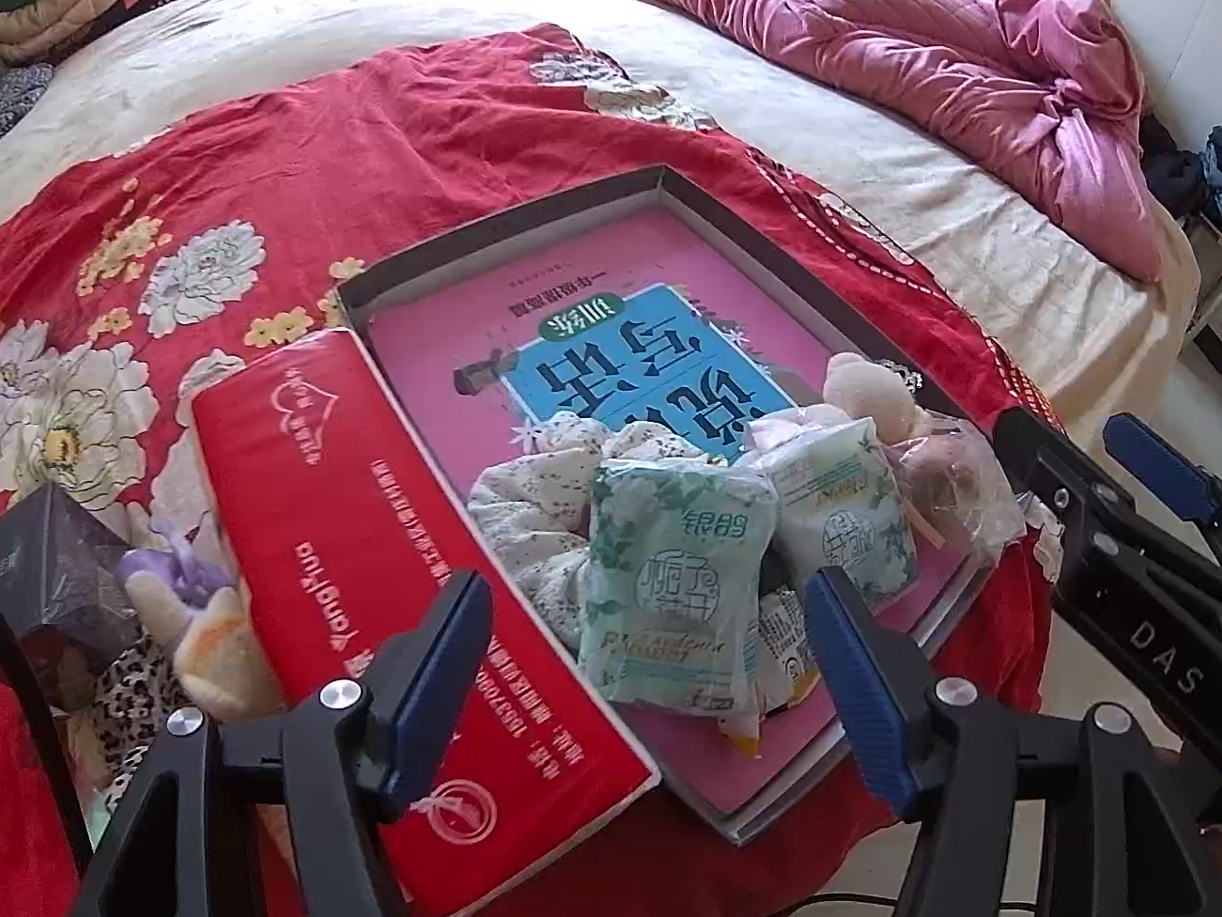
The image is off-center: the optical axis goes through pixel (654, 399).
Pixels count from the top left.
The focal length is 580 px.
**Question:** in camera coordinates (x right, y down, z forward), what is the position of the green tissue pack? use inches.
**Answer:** 0.2, 1.7, 6.4

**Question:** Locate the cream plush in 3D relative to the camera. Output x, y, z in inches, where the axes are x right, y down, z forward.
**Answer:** 3.8, -0.8, 10.1

